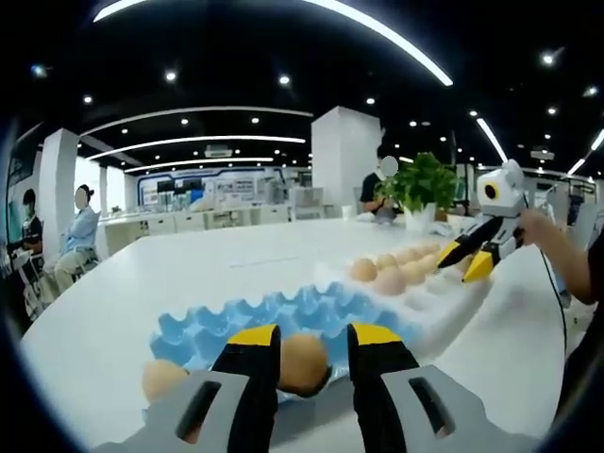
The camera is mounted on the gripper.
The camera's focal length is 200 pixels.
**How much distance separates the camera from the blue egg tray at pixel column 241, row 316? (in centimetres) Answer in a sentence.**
Seen from the camera, the blue egg tray at pixel column 241, row 316 lies at a depth of 17.4 cm.

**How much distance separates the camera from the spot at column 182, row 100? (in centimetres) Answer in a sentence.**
Seen from the camera, the spot at column 182, row 100 lies at a depth of 248.4 cm.

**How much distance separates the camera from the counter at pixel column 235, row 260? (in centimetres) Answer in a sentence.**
Seen from the camera, the counter at pixel column 235, row 260 lies at a depth of 47.4 cm.

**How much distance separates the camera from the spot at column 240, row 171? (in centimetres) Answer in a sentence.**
Seen from the camera, the spot at column 240, row 171 lies at a depth of 551.6 cm.

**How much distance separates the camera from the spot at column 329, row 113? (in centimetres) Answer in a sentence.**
Seen from the camera, the spot at column 329, row 113 lies at a depth of 346.7 cm.

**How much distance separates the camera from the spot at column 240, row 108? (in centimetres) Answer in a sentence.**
Seen from the camera, the spot at column 240, row 108 lies at a depth of 327.1 cm.

